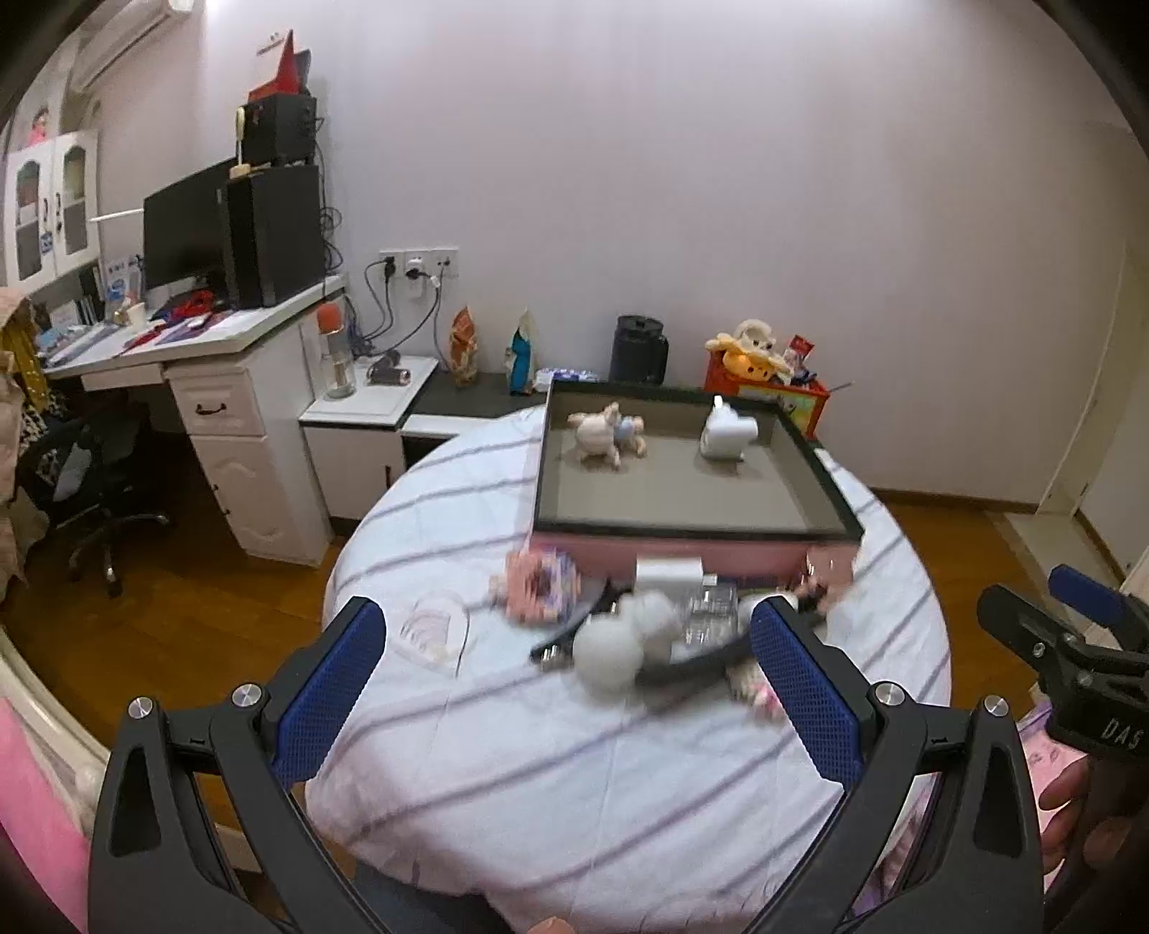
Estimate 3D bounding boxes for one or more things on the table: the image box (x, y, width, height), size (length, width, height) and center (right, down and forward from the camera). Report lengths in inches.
white plush toy: [572, 591, 112, 102], [2.5, 1.7, 1.7], [1.2, 4.5, 10.3] in

